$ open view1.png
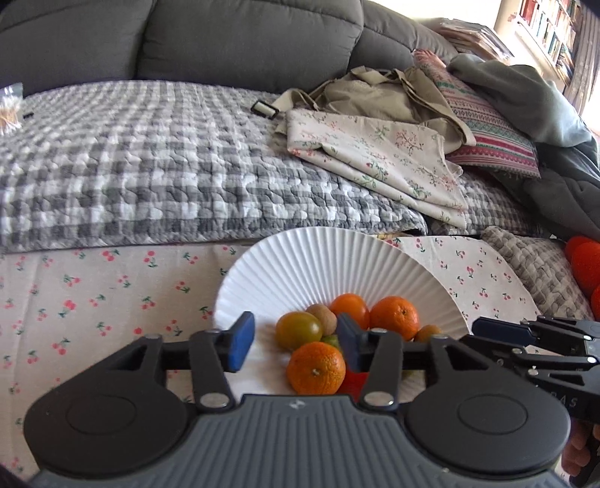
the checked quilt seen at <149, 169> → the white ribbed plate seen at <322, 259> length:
19.3 cm
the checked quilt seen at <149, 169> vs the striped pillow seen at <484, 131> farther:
the striped pillow
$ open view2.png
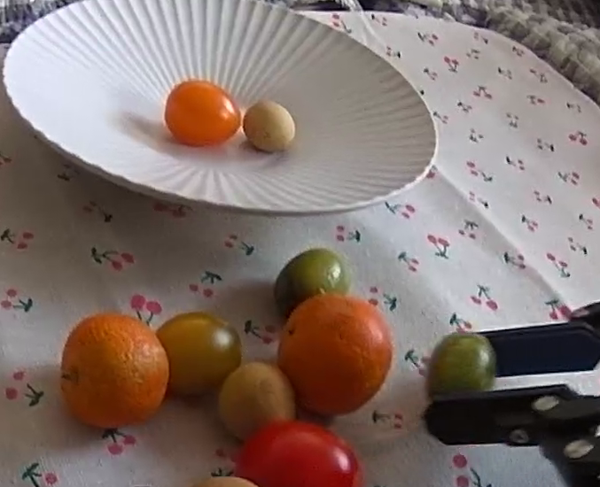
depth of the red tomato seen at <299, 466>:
18.2 cm
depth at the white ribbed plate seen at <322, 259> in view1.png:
25.0 cm
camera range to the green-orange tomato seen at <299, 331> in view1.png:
18.2 cm
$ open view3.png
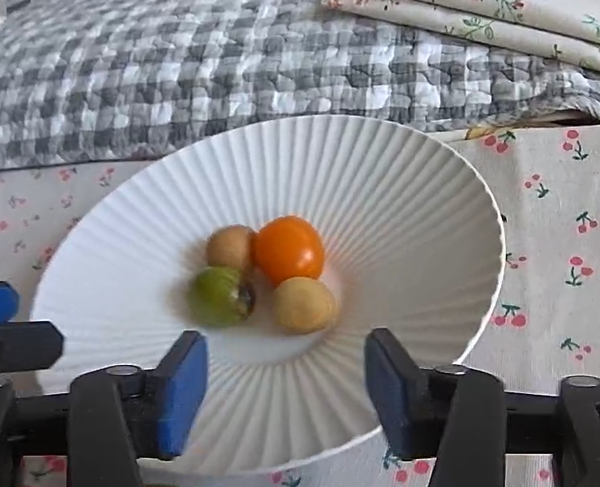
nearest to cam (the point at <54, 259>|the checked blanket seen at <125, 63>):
the point at <54, 259>
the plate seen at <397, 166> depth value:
29.3 cm
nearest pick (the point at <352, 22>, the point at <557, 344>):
the point at <557, 344>
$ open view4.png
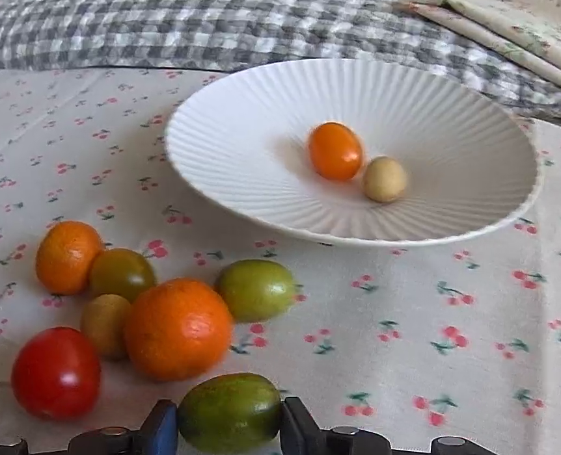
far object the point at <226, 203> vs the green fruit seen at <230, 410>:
the point at <226, 203>
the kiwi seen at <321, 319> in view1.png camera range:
20.5 cm
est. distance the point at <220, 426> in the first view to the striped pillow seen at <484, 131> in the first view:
67.9 cm
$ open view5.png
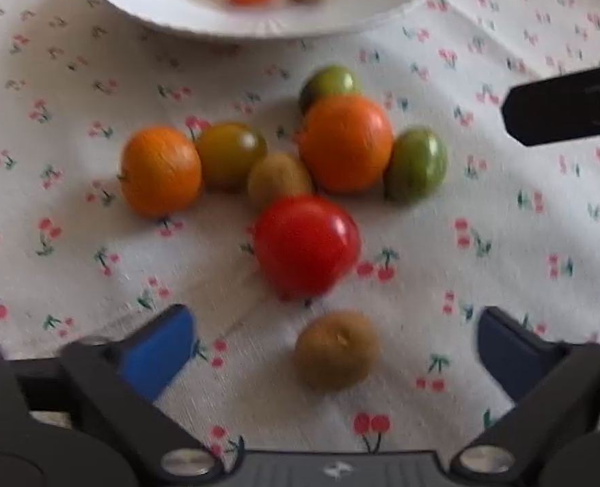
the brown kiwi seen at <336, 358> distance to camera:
15.9 cm
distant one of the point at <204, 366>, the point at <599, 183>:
the point at <599, 183>
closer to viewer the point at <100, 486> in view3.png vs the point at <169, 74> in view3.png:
the point at <100, 486> in view3.png
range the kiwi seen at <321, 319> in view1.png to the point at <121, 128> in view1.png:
32.3 cm
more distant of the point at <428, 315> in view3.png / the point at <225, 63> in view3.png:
the point at <225, 63> in view3.png
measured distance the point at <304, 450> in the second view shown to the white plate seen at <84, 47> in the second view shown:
25.1 cm
